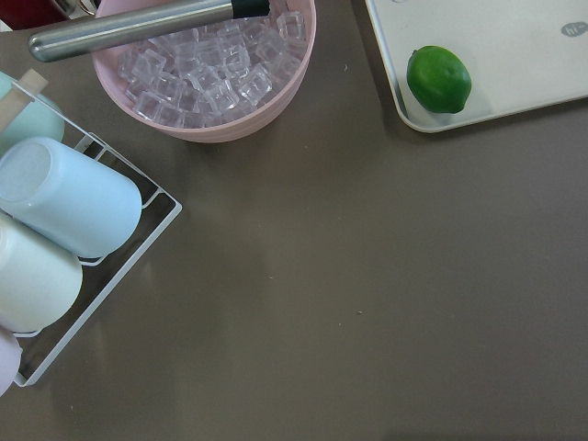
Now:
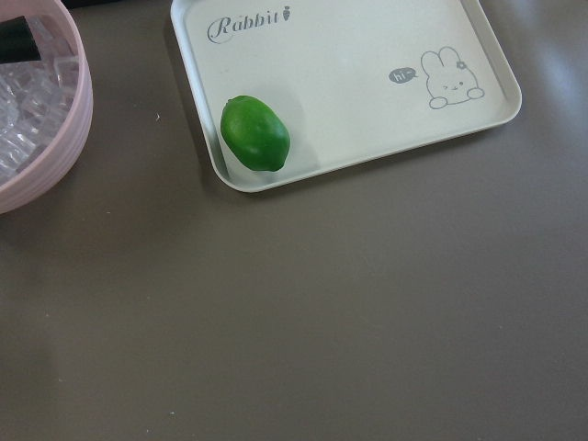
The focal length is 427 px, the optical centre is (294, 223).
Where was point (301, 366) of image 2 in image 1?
[472, 284]
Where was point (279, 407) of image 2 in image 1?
[452, 317]
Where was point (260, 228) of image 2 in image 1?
[435, 165]
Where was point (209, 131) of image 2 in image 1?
[393, 79]
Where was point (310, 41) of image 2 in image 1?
out of view
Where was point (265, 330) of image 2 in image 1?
[439, 251]
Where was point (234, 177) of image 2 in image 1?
[413, 120]
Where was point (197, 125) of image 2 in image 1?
[381, 74]
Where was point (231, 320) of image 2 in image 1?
[410, 241]
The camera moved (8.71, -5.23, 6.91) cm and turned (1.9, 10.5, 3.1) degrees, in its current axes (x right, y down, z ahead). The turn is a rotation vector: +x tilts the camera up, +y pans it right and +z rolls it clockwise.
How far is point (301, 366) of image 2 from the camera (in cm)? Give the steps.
Same point in image 1: (472, 284)
Lens distortion: small
Without the rotation = (472, 284) rotated by (-1.9, -10.5, -3.1) degrees = (390, 287)
Parallax in x = 390 − 301 = 89 px
Pixels from centre = 390 − 294 = 96 px
Depth = (focal length × move right − pixels from centre × move ahead) ÷ parallax = (427 × 8.71 − 96 × 6.91) ÷ 89 = (3719.17 − 663.36) ÷ 89 = 3055.81 ÷ 89 = 34.3 cm
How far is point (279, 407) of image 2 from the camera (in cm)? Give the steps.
Same point in image 1: (452, 317)
Lens distortion: small
Without the rotation = (452, 317) rotated by (-1.9, -10.5, -3.1) degrees = (374, 321)
Parallax in x = 374 − 279 = 95 px
Pixels from centre = 374 − 294 = 80 px
Depth = (focal length × move right − pixels from centre × move ahead) ÷ parallax = (427 × 8.71 − 80 × 6.91) ÷ 95 = (3719.17 − 552.8) ÷ 95 = 3166.37 ÷ 95 = 33.3 cm
